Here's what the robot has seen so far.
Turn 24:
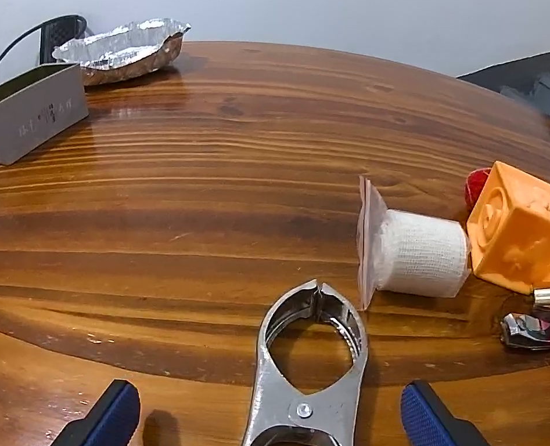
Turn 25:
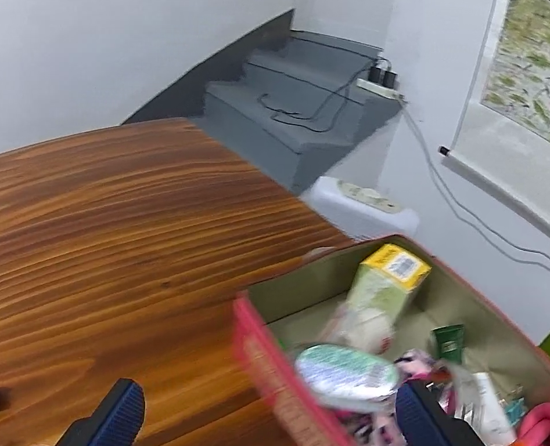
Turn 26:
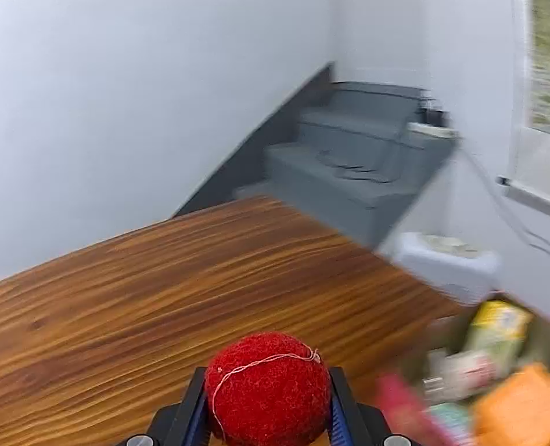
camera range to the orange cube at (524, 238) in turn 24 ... 0.160 m
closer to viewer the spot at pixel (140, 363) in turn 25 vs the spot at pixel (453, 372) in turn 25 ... The spot at pixel (453, 372) in turn 25
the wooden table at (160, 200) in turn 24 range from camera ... 0.213 m
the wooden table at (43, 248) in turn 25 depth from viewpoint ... 0.312 m
